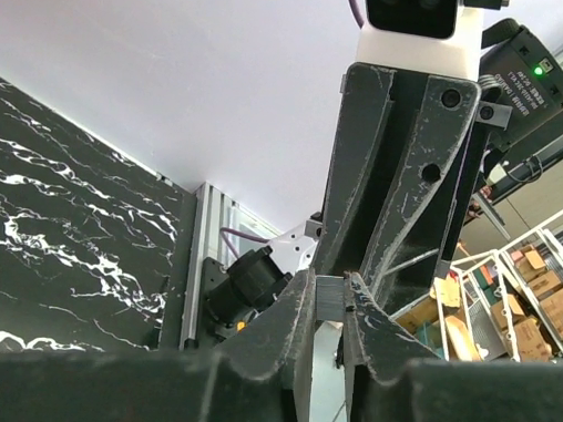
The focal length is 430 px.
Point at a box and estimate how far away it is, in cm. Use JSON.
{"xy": [548, 284], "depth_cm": 391.7}
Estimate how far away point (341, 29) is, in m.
0.727
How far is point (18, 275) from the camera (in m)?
0.473
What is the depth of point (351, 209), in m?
0.177
